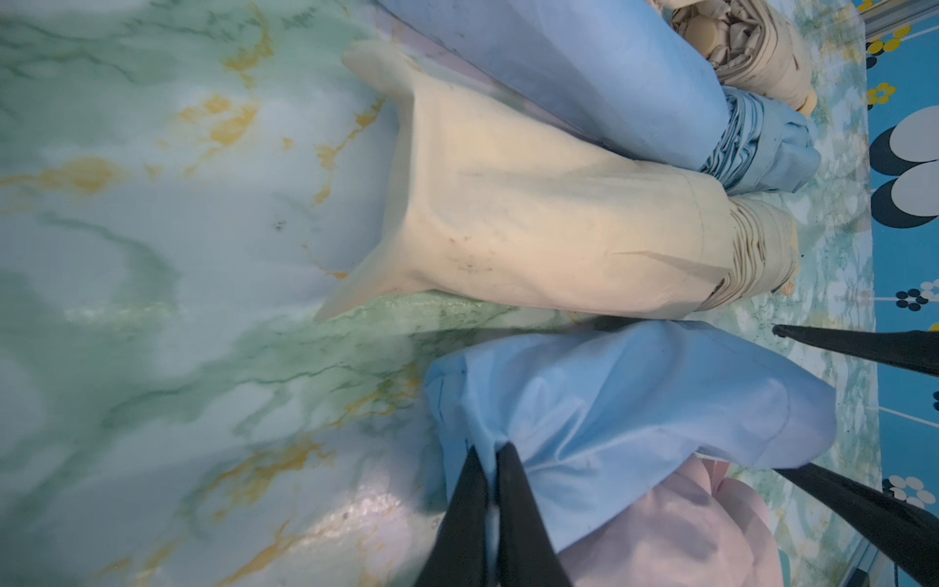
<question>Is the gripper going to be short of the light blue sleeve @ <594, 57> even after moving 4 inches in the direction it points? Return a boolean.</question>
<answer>False</answer>
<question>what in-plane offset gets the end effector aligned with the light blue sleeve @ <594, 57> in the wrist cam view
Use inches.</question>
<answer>1.5 inches to the right and 3.9 inches up</answer>
